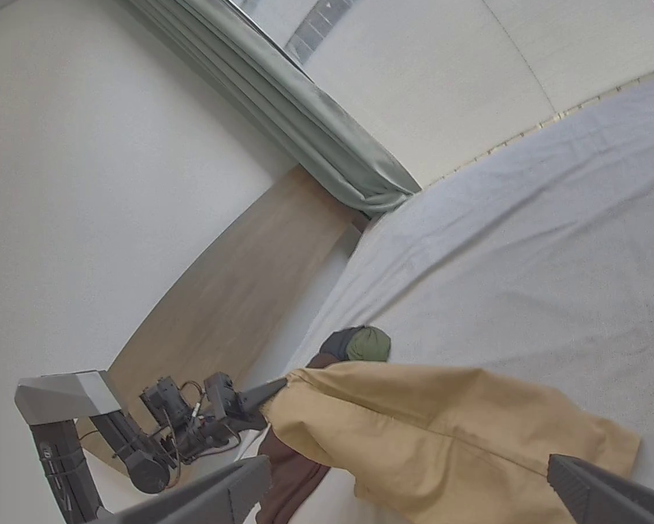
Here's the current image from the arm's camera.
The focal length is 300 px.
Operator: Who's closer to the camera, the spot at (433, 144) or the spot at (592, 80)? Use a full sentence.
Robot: Of the spot at (592, 80) and the spot at (433, 144), the one nearer the lens is the spot at (592, 80).
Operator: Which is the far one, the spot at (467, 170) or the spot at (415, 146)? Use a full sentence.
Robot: In terms of distance to the camera, between the spot at (467, 170) and the spot at (415, 146) the larger belongs to the spot at (415, 146).
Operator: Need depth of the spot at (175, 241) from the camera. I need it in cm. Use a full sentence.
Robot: The spot at (175, 241) has a depth from the camera of 116.7 cm.
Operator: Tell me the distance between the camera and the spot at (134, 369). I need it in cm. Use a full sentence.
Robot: In this image, the depth of the spot at (134, 369) is roughly 88.0 cm.
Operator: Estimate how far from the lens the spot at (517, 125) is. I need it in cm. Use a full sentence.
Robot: Relative to the camera, the spot at (517, 125) sits at a depth of 102.8 cm.
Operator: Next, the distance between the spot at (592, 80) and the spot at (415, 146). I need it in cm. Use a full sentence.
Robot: A straight line from the spot at (592, 80) to the spot at (415, 146) would be 80.5 cm long.
